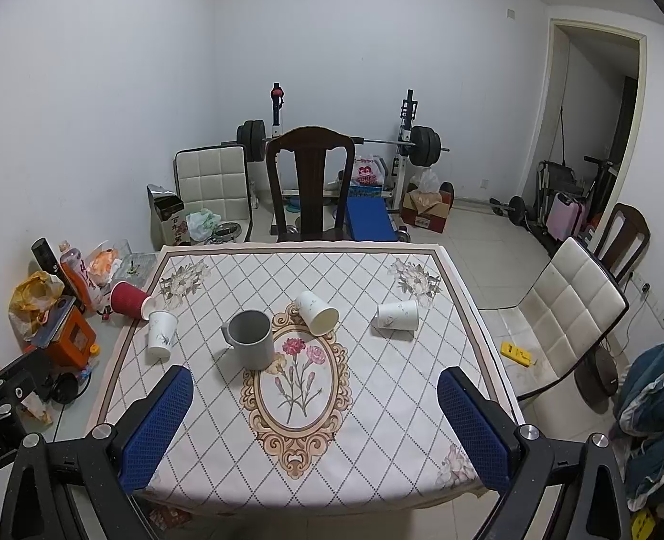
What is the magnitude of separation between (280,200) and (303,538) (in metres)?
1.488

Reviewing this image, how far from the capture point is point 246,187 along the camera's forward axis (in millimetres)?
1481

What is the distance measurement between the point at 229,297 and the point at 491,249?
2266mm

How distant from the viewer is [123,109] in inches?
32.33

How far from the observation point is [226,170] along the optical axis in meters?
1.424

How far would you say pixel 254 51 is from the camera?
5.712 ft

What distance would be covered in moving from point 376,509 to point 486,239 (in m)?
2.488

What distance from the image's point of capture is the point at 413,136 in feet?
6.688

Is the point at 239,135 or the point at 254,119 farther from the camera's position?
the point at 254,119

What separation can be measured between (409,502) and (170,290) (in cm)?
75.3

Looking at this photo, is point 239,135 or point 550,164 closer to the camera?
point 239,135

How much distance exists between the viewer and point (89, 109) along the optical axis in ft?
2.044

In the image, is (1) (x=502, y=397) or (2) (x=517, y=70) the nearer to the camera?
(1) (x=502, y=397)

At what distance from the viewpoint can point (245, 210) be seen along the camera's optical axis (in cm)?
153.7

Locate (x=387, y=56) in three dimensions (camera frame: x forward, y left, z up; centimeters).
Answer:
(185.1, -46.5, 169.1)

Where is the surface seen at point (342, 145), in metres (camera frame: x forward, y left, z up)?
(1.331, -0.055, 0.596)

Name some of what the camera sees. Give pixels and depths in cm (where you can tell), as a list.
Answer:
- red paper cup (129, 300): 58.8 cm
- grey mug (251, 338)
- barbell rack (407, 117): 199.3 cm
- diamond-pattern cloth (389, 414): 50.0 cm
- white paper cup (160, 333): 53.9 cm

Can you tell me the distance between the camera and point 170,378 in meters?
0.094
